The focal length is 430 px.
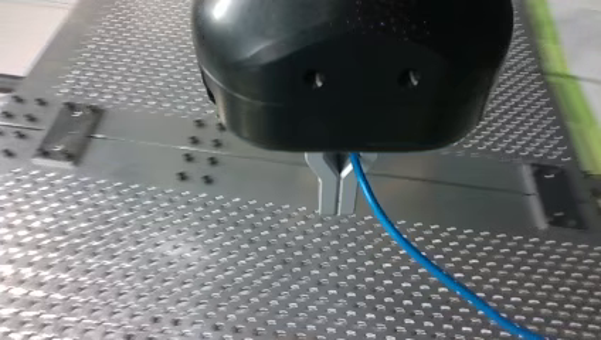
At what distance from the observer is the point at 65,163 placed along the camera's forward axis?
520mm

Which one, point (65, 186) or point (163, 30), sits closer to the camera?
point (65, 186)

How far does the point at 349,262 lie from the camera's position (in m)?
0.478

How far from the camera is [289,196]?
1.720 feet

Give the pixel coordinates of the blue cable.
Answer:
(427, 264)

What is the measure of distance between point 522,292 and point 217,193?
0.362 metres

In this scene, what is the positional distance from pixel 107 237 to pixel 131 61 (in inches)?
11.69

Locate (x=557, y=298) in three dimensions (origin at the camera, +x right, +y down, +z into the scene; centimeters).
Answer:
(27.7, 12.6, 47.4)

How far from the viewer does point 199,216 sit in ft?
1.630

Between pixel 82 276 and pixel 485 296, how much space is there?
42.4 centimetres

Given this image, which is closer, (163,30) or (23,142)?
(23,142)

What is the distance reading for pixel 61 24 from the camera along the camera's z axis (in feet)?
2.215

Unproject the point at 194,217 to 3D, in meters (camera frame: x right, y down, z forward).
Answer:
(-0.127, 0.039, 0.494)

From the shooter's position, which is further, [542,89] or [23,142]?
[542,89]

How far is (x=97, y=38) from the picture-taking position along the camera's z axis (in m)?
0.664

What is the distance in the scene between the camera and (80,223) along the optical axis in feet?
1.566

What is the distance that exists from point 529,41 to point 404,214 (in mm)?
467

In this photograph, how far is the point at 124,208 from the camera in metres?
0.493
